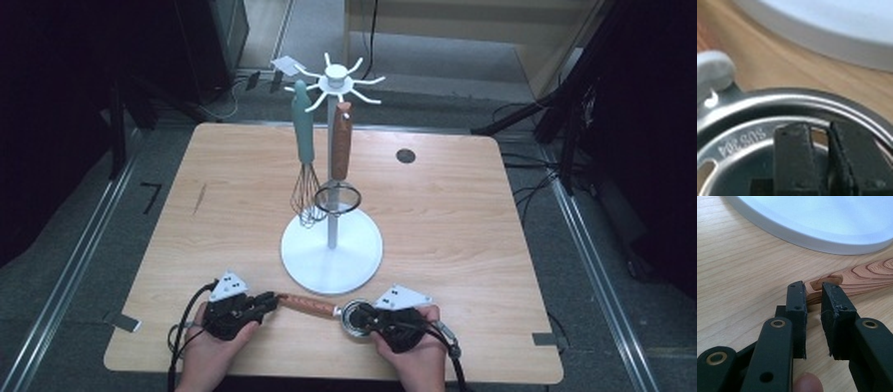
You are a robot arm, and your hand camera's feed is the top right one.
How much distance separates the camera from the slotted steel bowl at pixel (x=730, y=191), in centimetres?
Roughly 10 cm from the viewpoint.

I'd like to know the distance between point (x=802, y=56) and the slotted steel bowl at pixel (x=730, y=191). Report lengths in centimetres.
It comes to 6 cm.

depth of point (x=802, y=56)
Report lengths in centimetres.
It's about 14 cm away.

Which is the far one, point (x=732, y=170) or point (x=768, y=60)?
The farther one is point (x=768, y=60).

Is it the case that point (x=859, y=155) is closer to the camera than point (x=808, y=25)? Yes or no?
yes

